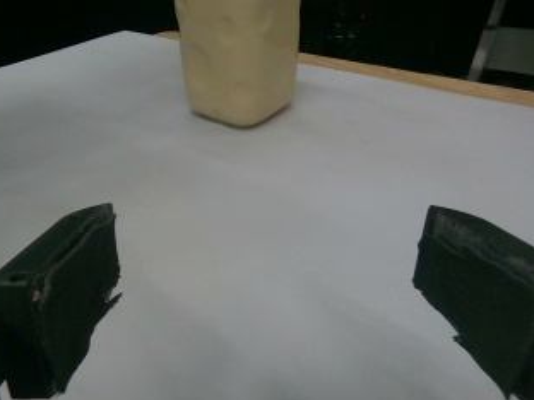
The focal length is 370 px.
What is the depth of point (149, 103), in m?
0.38
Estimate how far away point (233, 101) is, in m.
0.31
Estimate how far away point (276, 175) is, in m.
0.27
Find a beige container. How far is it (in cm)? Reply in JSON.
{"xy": [240, 33], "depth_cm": 27.1}
